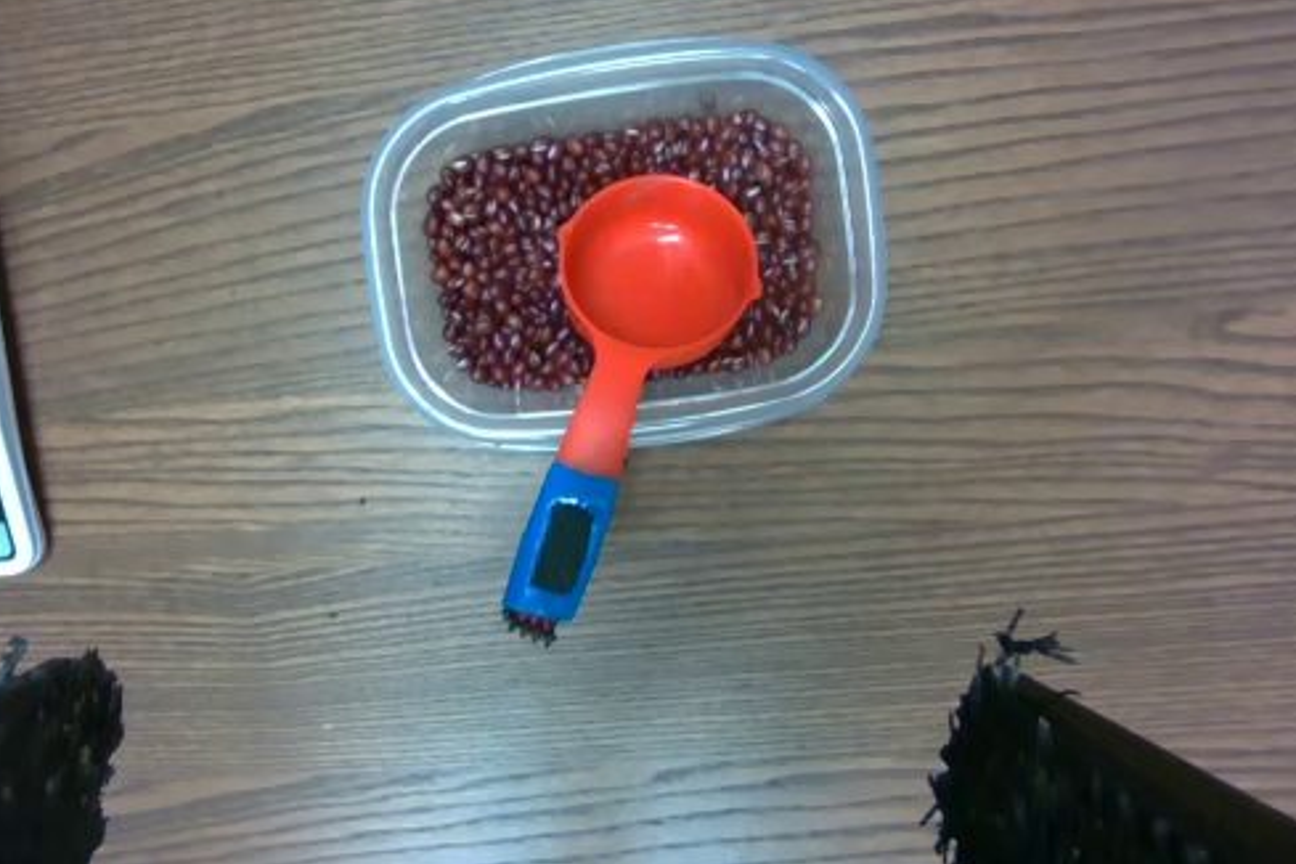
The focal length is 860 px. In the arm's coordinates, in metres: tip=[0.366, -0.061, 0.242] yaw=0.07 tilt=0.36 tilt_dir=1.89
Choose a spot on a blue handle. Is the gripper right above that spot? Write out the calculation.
Blue handle: pixel (579, 496)
Where the gripper would land: (597, 463)
Error right in the image ~ -0.005 m
Error up in the image ~ -0.010 m
Image right, in the arm's axes = (cos(yaw), sin(yaw)) = (cos(0.07), sin(0.07)) = (0.998, 0.070)
Image up, in the arm's axes = (-sin(yaw), cos(yaw)) = (-0.070, 0.998)
Move = error right * image right + error up * image up = -0.005 * (0.998, 0.070) + (-0.010) * (-0.070, 0.998) = (-0.004, -0.010) m
Goal = tip + move = (0.366, -0.061) + (-0.004, -0.010) = (0.362, -0.071) m
Length of the move = sqrt((-0.004)**2 + (-0.010)**2) = 0.011 m
Lined up (within 0.02 m)? 0.011 < 0.02, so yes
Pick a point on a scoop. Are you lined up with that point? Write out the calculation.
Scoop: pixel (653, 239)
Where the gripper would land: (597, 463)
Error right in the image ~ 0.017 m
Error up in the image ~ 0.070 m
Image right, in the arm's axes = (cos(yaw), sin(yaw)) = (cos(0.07), sin(0.07)) = (0.998, 0.070)
Image up, in the arm's axes = (-sin(yaw), cos(yaw)) = (-0.070, 0.998)
Move = error right * image right + error up * image up = 0.017 * (0.998, 0.070) + 0.070 * (-0.070, 0.998) = (0.012, 0.071) m
Goal = tip + move = (0.366, -0.061) + (0.012, 0.071) = (0.378, 0.010) m
Length of the move = sqrt(0.012**2 + 0.071**2) = 0.072 m
Lined up (within 0.02 m)? 0.072 >= 0.02, so no
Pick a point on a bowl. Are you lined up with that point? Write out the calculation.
Bowl: pixel (608, 88)
Where the gripper would land: (597, 463)
Error right in the image ~ 0.001 m
Error up in the image ~ 0.115 m
Image right, in the arm's axes = (cos(yaw), sin(yaw)) = (cos(0.07), sin(0.07)) = (0.998, 0.070)
Image up, in the arm's axes = (-sin(yaw), cos(yaw)) = (-0.070, 0.998)
Move = error right * image right + error up * image up = 0.001 * (0.998, 0.070) + 0.115 * (-0.070, 0.998) = (-0.007, 0.115) m
Goal = tip + move = (0.366, -0.061) + (-0.007, 0.115) = (0.359, 0.054) m
Length of the move = sqrt((-0.007)**2 + 0.115**2) = 0.115 m
Lined up (within 0.02 m)? 0.115 >= 0.02, so no
